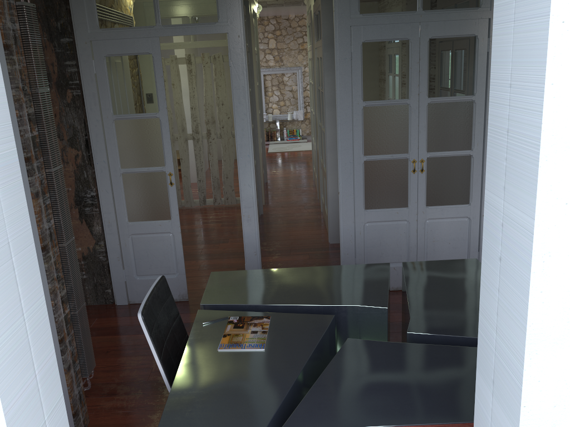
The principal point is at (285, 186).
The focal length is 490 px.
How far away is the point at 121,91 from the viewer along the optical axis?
12.5 feet

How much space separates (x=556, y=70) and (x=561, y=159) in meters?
0.18

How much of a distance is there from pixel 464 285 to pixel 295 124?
383 inches

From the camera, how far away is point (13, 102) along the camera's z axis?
86.9 inches

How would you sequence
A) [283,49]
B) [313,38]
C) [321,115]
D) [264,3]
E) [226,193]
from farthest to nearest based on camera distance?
[283,49]
[264,3]
[226,193]
[313,38]
[321,115]

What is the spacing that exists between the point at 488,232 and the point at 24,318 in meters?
0.95

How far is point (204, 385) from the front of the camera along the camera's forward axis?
206 cm

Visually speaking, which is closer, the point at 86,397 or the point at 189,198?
the point at 86,397

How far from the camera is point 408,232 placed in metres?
4.10

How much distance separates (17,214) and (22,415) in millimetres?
393

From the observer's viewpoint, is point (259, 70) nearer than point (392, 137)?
No

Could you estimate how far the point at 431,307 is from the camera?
8.49 ft

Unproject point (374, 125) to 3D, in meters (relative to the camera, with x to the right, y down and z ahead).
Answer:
(0.70, -0.47, 3.88)

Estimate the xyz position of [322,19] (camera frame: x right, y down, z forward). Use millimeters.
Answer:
(366, -1625, 4797)

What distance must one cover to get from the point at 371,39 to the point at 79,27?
2.17m

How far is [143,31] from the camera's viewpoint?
368cm

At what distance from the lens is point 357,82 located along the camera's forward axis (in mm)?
3780

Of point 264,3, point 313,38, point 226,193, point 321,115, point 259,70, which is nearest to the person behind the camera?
point 321,115

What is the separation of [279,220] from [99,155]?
2.81 meters

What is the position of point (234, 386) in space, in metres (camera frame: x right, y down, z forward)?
(-0.21, 0.83, 2.04)

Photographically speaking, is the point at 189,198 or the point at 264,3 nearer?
the point at 189,198

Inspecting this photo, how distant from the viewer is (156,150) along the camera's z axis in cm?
392

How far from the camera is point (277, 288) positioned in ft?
9.52
